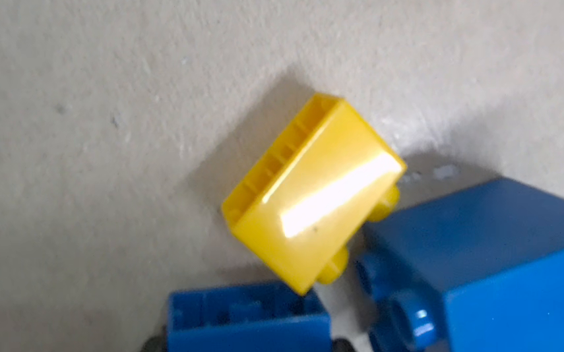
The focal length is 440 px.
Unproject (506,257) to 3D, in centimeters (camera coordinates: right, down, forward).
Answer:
(3.9, 1.3, 8.4)

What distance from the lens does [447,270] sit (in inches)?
3.30

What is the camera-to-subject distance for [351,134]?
0.274ft

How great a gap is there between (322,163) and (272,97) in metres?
0.019

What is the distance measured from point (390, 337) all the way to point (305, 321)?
0.84 inches

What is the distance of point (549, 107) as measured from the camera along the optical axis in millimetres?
109

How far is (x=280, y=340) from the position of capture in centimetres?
8.8

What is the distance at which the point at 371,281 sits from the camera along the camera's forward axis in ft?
0.315

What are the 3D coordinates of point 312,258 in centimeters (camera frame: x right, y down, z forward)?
(0.5, 1.4, 8.6)

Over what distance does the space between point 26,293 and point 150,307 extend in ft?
0.080

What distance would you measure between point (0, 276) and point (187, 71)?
0.172 ft

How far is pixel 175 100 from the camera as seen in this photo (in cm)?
8.7

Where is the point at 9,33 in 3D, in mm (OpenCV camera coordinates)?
(-51, -25, 77)

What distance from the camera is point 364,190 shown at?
8.6cm

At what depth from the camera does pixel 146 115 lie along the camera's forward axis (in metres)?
0.087

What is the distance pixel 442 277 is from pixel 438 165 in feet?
0.102

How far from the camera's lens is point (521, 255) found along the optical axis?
3.30 inches

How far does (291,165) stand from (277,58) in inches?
0.90
